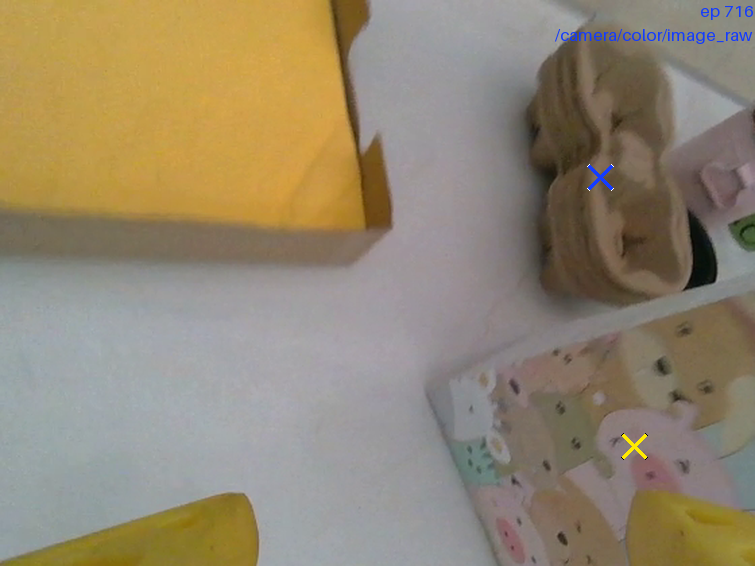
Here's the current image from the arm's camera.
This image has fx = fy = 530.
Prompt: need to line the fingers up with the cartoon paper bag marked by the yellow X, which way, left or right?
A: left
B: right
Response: B

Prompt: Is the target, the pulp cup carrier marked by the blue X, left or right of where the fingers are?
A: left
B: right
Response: B

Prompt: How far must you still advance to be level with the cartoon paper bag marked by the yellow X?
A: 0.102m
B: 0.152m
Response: A

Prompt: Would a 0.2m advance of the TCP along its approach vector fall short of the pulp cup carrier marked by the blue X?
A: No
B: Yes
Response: B

